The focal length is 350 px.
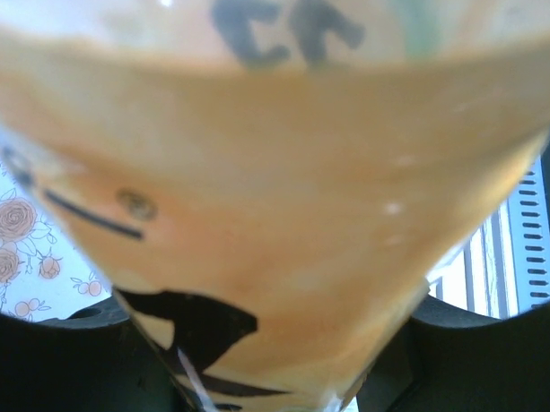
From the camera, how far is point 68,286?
30.1 cm

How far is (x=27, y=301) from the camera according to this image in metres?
0.30

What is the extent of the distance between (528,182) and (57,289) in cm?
45.8

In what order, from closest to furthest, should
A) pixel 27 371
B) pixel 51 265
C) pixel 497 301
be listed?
pixel 27 371, pixel 51 265, pixel 497 301

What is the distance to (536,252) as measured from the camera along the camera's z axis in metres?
0.34

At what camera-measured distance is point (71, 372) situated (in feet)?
0.16

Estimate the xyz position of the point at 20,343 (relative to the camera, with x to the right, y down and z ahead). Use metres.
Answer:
(-0.030, 0.016, 0.041)

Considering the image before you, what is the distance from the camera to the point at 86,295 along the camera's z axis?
0.30 meters

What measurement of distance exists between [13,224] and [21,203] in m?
0.02

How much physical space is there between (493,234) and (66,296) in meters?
0.40

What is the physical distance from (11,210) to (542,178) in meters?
0.51

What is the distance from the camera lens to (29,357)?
4.2cm

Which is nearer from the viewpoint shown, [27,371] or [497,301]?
[27,371]

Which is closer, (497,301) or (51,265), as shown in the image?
(51,265)

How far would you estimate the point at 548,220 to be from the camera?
1.136 ft

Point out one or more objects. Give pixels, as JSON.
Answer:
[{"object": "amber bottle", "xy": [285, 212]}]

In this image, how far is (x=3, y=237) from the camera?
306 mm

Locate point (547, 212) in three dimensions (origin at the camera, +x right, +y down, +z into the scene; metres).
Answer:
(0.272, 0.007, 0.348)
